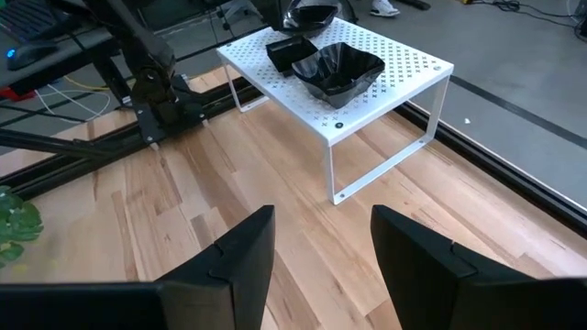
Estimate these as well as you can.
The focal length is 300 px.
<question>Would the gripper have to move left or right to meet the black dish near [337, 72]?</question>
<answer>right</answer>
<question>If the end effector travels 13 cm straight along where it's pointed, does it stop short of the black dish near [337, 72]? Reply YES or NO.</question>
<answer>YES</answer>
